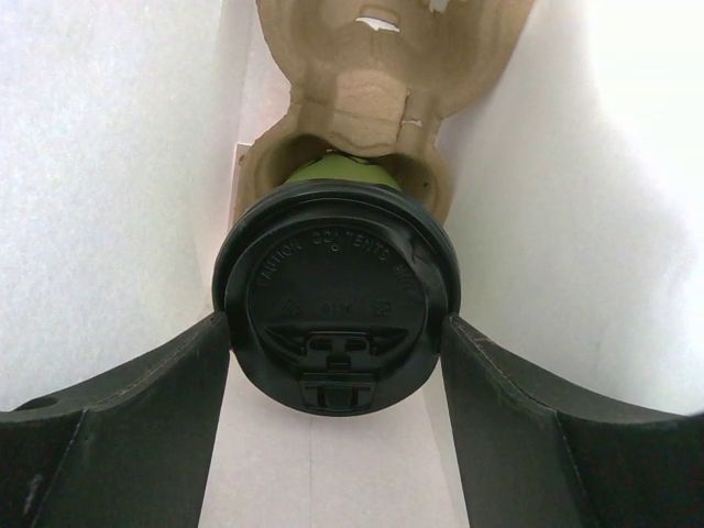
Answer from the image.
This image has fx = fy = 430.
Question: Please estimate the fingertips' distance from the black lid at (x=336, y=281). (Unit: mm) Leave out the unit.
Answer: 17

